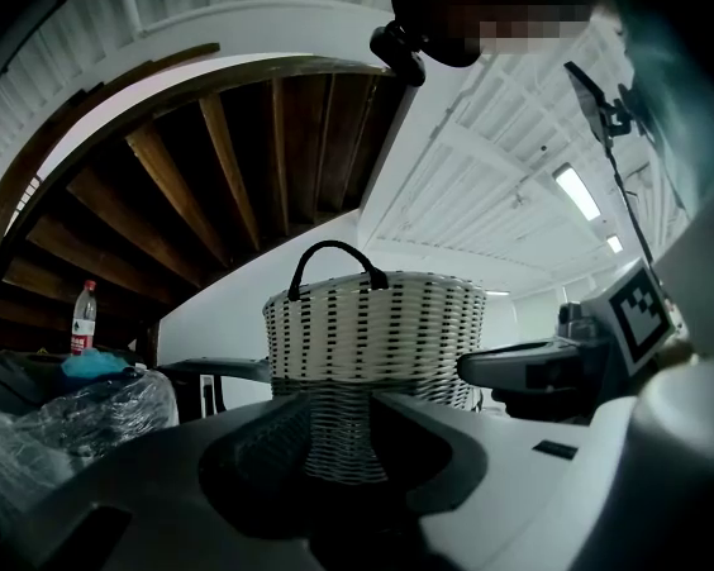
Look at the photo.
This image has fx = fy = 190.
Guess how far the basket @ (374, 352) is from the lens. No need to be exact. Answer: around 22 cm
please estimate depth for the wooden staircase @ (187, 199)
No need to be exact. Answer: around 73 cm
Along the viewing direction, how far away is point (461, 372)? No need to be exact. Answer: around 16 cm
